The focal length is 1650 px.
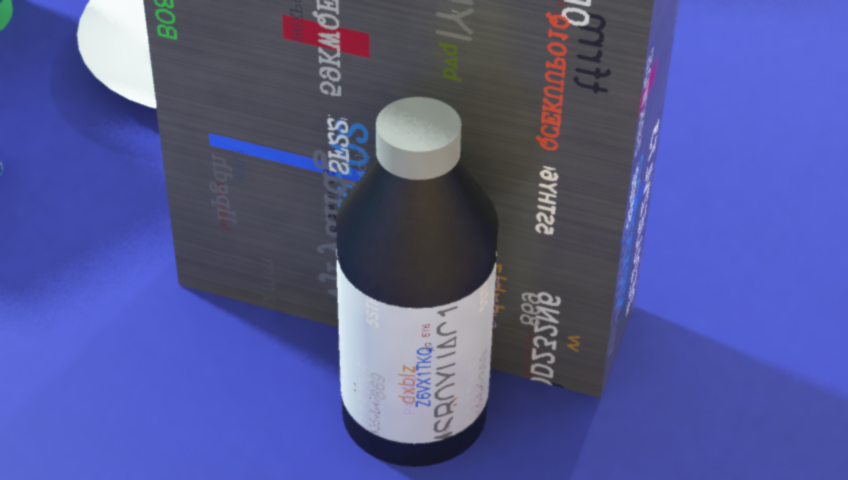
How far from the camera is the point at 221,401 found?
690 millimetres

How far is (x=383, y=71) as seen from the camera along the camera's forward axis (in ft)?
2.02

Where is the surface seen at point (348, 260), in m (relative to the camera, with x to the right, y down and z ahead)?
(-0.028, 0.007, 0.605)

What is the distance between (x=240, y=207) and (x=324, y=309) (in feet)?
0.20

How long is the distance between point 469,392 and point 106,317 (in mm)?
176

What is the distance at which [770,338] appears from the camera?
720 millimetres

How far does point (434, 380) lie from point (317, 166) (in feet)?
0.33

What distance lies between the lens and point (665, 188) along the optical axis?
79.0 centimetres

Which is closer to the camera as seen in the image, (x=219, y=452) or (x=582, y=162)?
(x=582, y=162)

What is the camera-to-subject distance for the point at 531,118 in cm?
60.5

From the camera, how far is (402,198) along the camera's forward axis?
1.922 ft

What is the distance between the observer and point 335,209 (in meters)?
0.67

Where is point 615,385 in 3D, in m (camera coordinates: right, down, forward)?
(0.081, 0.062, 0.700)

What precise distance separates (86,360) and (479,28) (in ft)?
0.78

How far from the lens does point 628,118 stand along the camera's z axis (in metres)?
0.59

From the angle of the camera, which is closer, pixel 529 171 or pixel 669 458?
pixel 529 171

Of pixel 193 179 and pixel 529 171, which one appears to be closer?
pixel 529 171
